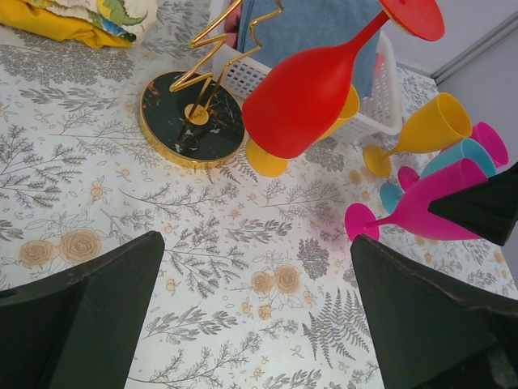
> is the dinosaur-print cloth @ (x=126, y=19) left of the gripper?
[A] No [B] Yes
[B] Yes
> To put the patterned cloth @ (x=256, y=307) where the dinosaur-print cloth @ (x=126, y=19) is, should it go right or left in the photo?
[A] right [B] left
[B] left
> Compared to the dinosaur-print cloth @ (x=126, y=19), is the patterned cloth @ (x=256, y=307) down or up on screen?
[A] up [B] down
[B] down
